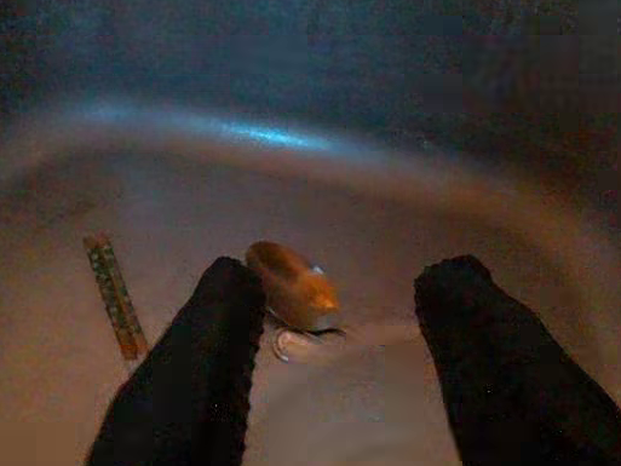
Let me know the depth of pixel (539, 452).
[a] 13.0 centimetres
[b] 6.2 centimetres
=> [b] 6.2 centimetres
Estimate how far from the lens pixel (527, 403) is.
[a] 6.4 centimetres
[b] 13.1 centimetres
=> [a] 6.4 centimetres
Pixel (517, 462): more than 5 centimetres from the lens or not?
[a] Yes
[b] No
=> [a] Yes
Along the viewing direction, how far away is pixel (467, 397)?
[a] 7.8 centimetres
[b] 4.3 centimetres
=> [a] 7.8 centimetres
